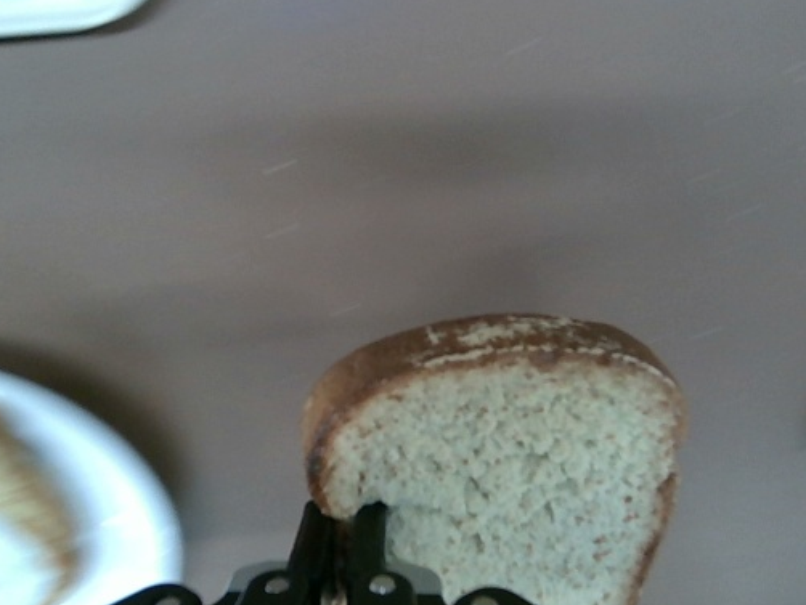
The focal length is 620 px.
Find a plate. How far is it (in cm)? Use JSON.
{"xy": [130, 540], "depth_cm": 31.5}
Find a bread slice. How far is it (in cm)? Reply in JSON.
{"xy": [516, 438], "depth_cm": 15.1}
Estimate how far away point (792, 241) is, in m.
0.336
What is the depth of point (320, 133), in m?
0.272
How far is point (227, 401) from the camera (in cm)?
31.9
